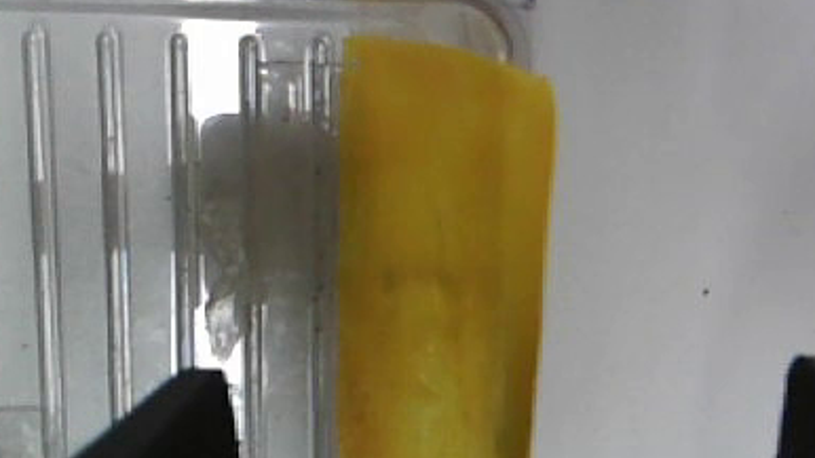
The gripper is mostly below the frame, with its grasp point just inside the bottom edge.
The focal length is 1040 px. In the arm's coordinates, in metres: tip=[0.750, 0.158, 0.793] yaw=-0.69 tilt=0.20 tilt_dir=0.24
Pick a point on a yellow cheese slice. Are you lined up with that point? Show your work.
Yellow cheese slice: pixel (446, 129)
Going straight down, the gripper lands at: (471, 332)
Error right in the image ~ -0.004 m
Error up in the image ~ 0.030 m
Image right, in the arm's axes = (cos(yaw), sin(yaw)) = (cos(-0.69), sin(-0.69)) = (0.771, -0.637)
Image up, in the arm's axes = (-sin(yaw), cos(yaw)) = (0.637, 0.771)
Move = error right * image right + error up * image up = -0.004 * (0.771, -0.637) + 0.030 * (0.637, 0.771) = (0.016, 0.026) m
New position = tip + move = (0.750, 0.158) + (0.016, 0.026) = (0.766, 0.184) m
Distance to move = sqrt(0.016**2 + 0.026**2) = 0.031 m
Lined up (within 0.02 m)? 0.031 >= 0.02, so no
